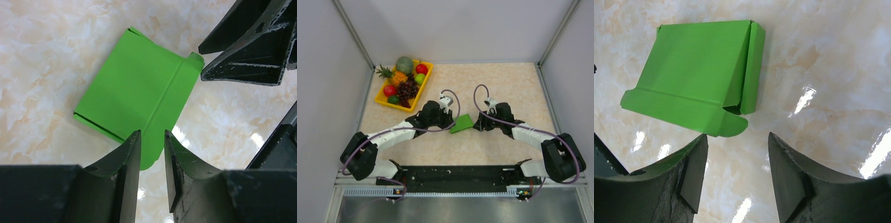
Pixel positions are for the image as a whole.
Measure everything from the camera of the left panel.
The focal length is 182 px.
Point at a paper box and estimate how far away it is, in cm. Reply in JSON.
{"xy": [135, 91], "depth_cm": 20.3}
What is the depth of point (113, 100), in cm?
19.9
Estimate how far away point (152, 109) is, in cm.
19.9
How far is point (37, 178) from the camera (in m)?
0.03
